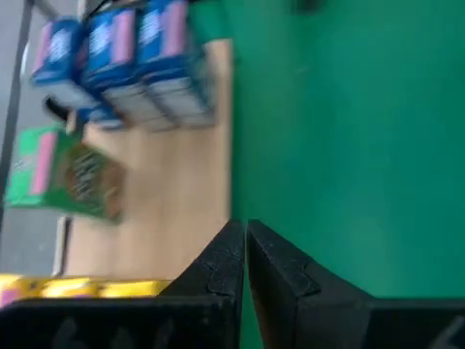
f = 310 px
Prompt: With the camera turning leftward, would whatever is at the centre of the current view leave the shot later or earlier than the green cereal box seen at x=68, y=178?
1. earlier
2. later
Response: 1. earlier

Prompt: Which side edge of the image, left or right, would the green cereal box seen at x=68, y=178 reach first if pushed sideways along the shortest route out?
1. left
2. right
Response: 1. left

